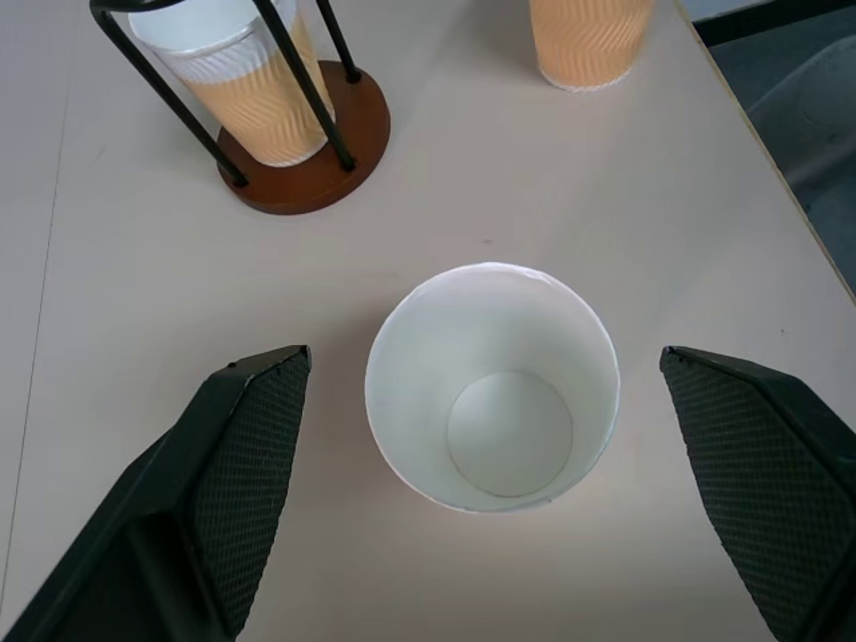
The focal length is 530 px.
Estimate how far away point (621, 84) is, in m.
0.284
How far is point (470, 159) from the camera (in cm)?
28.8
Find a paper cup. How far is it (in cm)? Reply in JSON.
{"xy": [491, 373], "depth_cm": 23.3}
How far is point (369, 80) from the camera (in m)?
0.311
